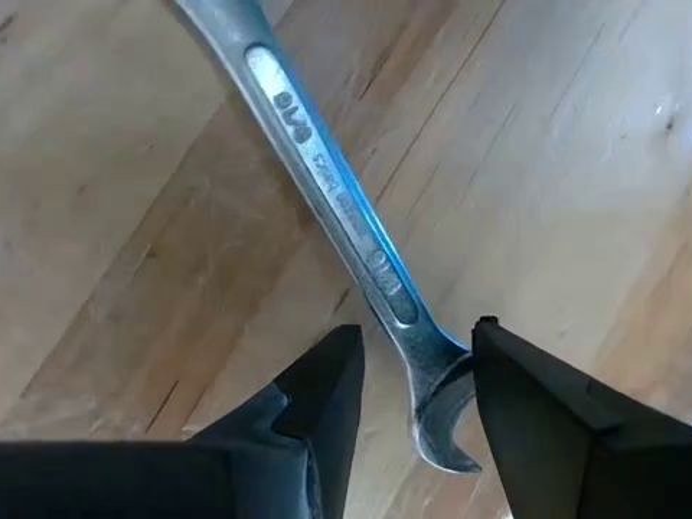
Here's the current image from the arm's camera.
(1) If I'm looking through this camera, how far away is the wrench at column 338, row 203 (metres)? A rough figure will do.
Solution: About 0.09 metres from the camera.
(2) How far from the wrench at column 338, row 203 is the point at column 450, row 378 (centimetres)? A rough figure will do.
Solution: Just about 5 centimetres.
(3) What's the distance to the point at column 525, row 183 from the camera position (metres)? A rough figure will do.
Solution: Its depth is about 0.11 metres.
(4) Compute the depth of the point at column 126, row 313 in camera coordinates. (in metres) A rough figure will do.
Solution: It's roughly 0.08 metres from the lens.
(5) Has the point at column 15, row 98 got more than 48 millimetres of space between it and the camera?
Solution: Yes.
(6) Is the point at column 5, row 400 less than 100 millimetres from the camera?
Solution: Yes.
